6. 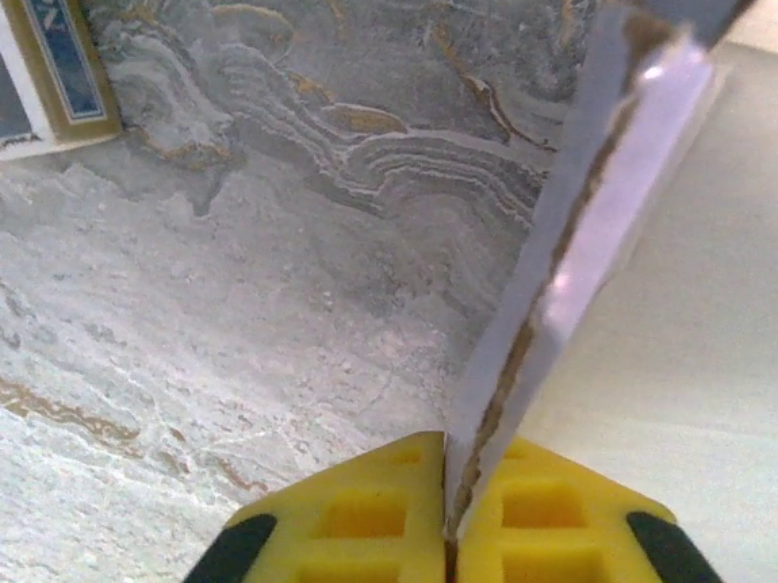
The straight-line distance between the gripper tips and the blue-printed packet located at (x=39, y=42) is 4.1 inches.
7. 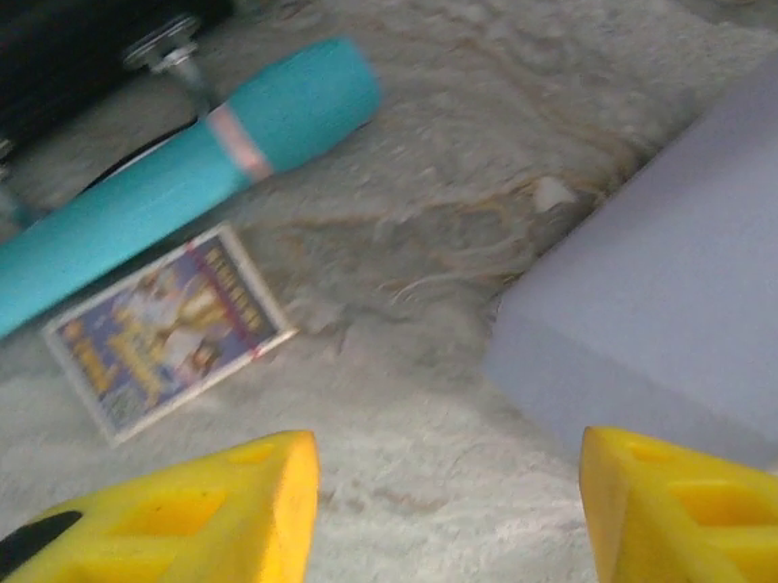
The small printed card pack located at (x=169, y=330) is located 7.2 inches from the end effector's fingertips.
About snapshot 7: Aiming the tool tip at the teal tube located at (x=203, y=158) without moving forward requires 4.0 inches left and 0.5 inches up.
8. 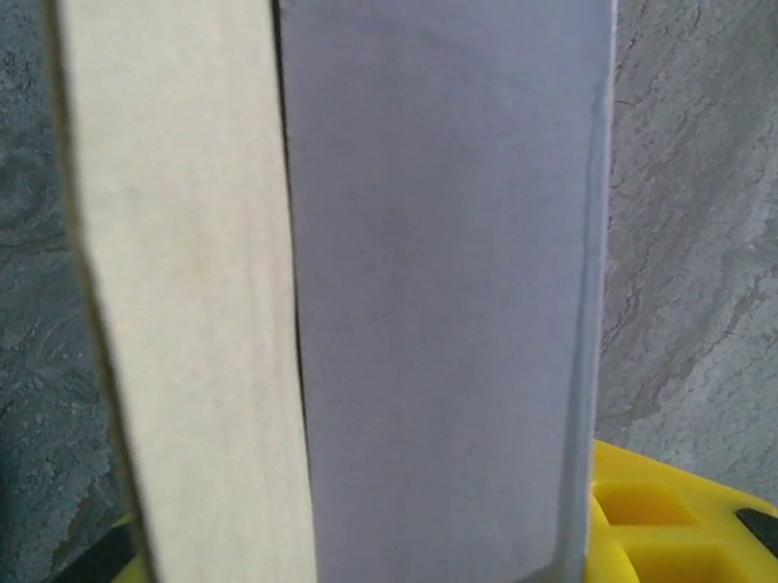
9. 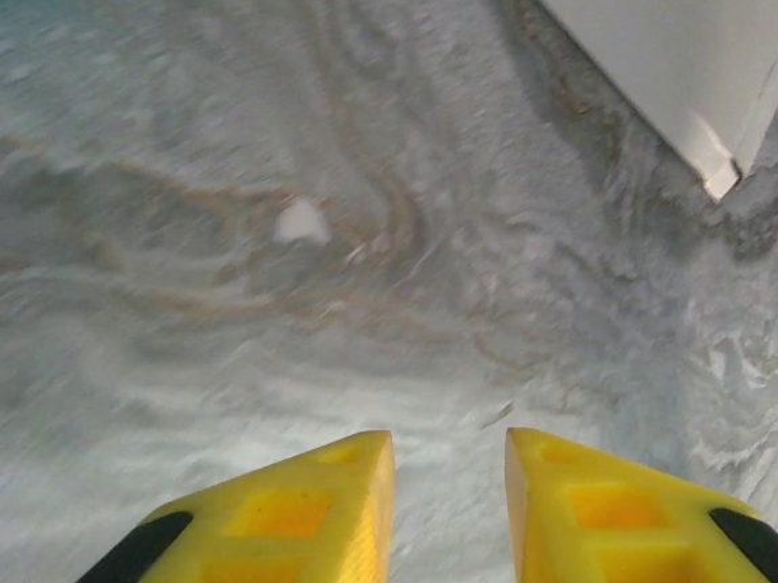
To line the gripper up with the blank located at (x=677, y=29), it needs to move 5.9 inches right.
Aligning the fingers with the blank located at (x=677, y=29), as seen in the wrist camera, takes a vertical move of 2.3 inches up.
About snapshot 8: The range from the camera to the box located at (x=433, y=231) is 1.9 inches.
